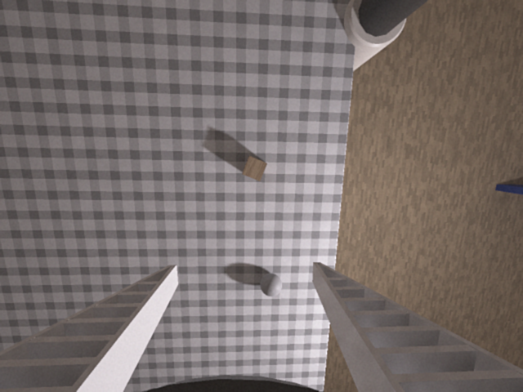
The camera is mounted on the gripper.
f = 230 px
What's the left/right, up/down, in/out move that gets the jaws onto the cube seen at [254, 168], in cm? It's 0.6 centimetres right, 3.0 centimetres up and 26.8 centimetres forward.
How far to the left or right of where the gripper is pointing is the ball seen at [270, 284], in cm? 3.3 centimetres right, more or less.
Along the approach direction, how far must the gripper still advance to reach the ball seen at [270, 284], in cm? Around 26.5 centimetres forward.
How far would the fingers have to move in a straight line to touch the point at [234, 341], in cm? The point at [234, 341] is 44.1 centimetres away.
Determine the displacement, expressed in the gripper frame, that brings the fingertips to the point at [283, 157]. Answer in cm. It needs 5.7 centimetres right, 4.8 centimetres up and 29.9 centimetres forward.
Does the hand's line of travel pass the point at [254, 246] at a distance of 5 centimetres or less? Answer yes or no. No
